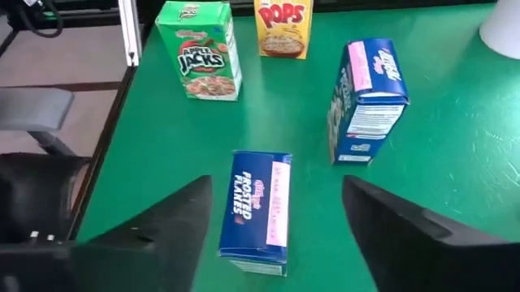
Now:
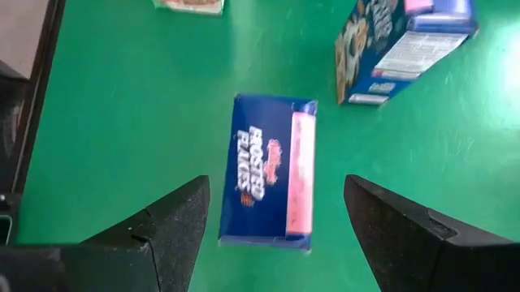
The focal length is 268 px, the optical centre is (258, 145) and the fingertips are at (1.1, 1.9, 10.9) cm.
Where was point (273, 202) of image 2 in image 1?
[257, 222]
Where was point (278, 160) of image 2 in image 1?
[261, 193]
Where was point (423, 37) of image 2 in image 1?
[371, 109]
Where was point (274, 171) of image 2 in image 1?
[258, 201]
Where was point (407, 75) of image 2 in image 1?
[375, 137]
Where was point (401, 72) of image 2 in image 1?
[370, 135]
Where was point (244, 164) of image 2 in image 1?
[238, 197]
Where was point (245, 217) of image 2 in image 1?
[238, 232]
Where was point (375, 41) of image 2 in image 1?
[345, 113]
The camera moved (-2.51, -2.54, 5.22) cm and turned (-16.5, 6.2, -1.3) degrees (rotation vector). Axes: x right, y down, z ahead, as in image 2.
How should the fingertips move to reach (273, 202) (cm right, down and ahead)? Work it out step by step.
In image 1: (257, 222)
Lens distortion: small
Without the rotation = (257, 222) rotated by (16.5, -6.2, 1.3) degrees = (227, 143)
Shift in y = 143 - 202 = -59 px
Pixels from centre = 143 - 145 = -2 px
Depth = (focal length * move down - pixels from centre * move ahead) / shift = (268 * (-2.54) - (-2) * 5.22) / (-59) = (-680.72 - (-10.44)) / (-59) = -670.28 / (-59) = 11.4 cm
Right of the camera = (x - centre x) * depth / focal length = (273 - 258) * 11.4 / 268 = 0.6 cm
Down from the camera = (y - centre y) * depth / focal length = (202 - 145) * 11.4 / 268 = 2.4 cm
From the fingertips = (right, down, depth) - fingertips = (0.6, 2.4, 11.4) - (1.1, 1.9, 10.9) = (-0.5, 0.5, 0.5) cm
If I closed now, would that point be between the fingertips? yes
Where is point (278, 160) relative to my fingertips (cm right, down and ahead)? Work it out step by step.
In image 1: (261, 193)
Lens distortion: small
Without the rotation = (261, 193) rotated by (16.5, -6.2, 1.3) degrees = (232, 115)
Shift in x = 232 - 278 = -46 px
Pixels from centre = 232 - 258 = -26 px
Depth = (focal length * move right - pixels from centre * move ahead) / shift = (268 * (-2.51) - (-26) * 5.22) / (-46) = (-672.68 - (-135.72)) / (-46) = -536.96 / (-46) = 11.7 cm
Right of the camera = (x - centre x) * depth / focal length = (278 - 258) * 11.7 / 268 = 0.9 cm
Down from the camera = (y - centre y) * depth / focal length = (160 - 145) * 11.7 / 268 = 0.7 cm
From the fingertips = (right, down, depth) - fingertips = (0.9, 0.7, 11.7) - (1.1, 1.9, 10.9) = (-0.2, -1.2, 0.8) cm
If I closed now, would that point be between the fingertips? maybe
